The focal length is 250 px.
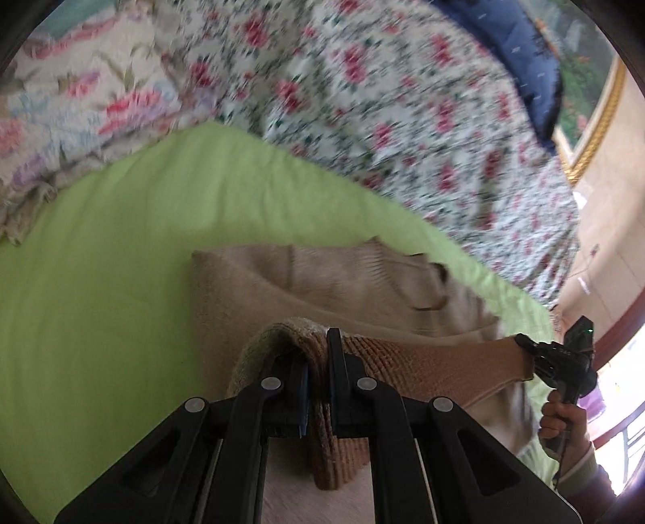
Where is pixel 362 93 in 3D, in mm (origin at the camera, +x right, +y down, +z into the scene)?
(58, -230, 260)

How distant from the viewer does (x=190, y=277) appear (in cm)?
16.9

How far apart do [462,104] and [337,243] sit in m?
0.291

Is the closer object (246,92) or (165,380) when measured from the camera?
(165,380)

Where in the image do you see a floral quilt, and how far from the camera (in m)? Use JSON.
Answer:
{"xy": [383, 101], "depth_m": 0.267}

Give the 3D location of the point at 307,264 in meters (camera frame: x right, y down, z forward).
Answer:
(-0.009, -0.005, 0.212)

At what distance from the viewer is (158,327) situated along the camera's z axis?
139mm

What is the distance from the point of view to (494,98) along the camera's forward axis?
0.247 metres

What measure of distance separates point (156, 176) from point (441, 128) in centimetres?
37.4

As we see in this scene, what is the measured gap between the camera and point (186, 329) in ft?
0.490

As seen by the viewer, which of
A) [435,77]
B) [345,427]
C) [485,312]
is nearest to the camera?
[345,427]

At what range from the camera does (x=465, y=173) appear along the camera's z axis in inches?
14.05

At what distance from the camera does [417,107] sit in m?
0.271

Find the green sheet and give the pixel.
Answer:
(101, 282)

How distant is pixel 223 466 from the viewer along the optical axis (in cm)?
4.3

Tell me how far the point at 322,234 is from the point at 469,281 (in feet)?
1.095

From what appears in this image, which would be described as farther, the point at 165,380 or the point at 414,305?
the point at 414,305

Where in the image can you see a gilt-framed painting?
(597, 121)

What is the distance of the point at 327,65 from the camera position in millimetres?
233

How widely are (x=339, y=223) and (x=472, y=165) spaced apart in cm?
27.7
